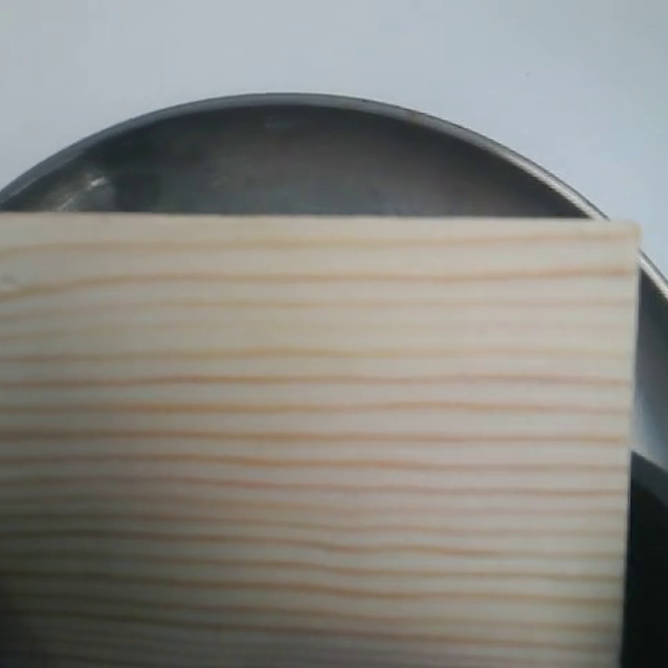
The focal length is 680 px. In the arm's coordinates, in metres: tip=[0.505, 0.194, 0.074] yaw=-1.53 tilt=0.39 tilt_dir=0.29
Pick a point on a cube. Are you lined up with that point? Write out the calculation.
Cube: at (294, 433)
Spot straight below the gripper: (295, 499)
Offset right in the picture ~ 0.003 m
Offset up in the picture ~ 0.019 m
Picture right, in the arm's axes = (cos(yaw), sin(yaw)) = (cos(-1.53), sin(-1.53)) = (0.041, -0.999)
Picture up, in the arm's axes = (-sin(yaw), cos(yaw)) = (0.999, 0.041)
Move = offset right * picture right + offset up * picture up = 0.003 * (0.041, -0.999) + 0.019 * (0.999, 0.041) = (0.019, -0.002) m
Goal = tip + move = (0.505, 0.194) + (0.019, -0.002) = (0.524, 0.192) m
Length of the move = sqrt(0.019**2 + (-0.002)**2) = 0.019 m
Lined up (within 0.02 m)? 0.019 < 0.02, so yes
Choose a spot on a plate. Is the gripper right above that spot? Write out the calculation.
Plate: at (259, 145)
Spot straight below the gripper: (295, 499)
Offset right in the picture ~ -0.018 m
Offset up in the picture ~ 0.084 m
Picture right, in the arm's axes = (cos(yaw), sin(yaw)) = (cos(-1.53), sin(-1.53)) = (0.041, -0.999)
Picture up, in the arm's axes = (-sin(yaw), cos(yaw)) = (0.999, 0.041)
Move = offset right * picture right + offset up * picture up = -0.018 * (0.041, -0.999) + 0.084 * (0.999, 0.041) = (0.083, 0.021) m
Goal = tip + move = (0.505, 0.194) + (0.083, 0.021) = (0.588, 0.215) m
Length of the move = sqrt(0.083**2 + 0.021**2) = 0.086 m
Lined up (within 0.02 m)? 0.086 >= 0.02, so no
